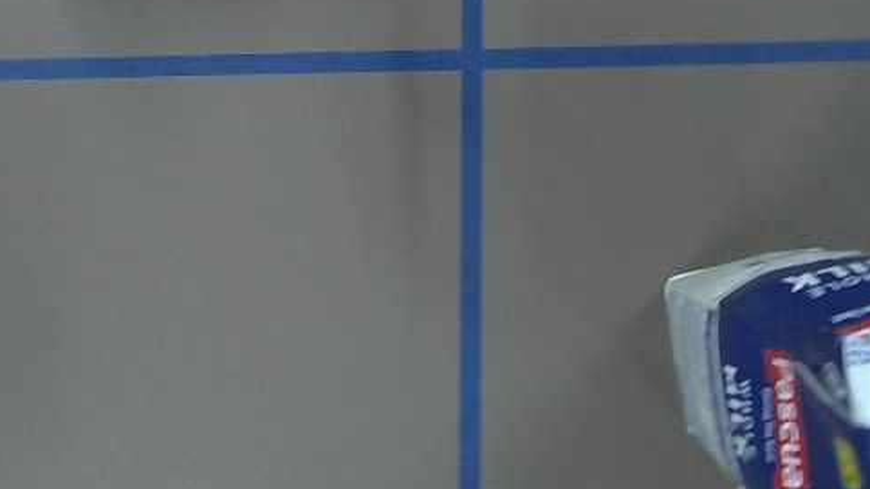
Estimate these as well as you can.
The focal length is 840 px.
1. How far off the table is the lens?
The camera is at 15.4 in.
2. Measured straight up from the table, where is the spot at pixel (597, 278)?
Its height is 0.0 in.
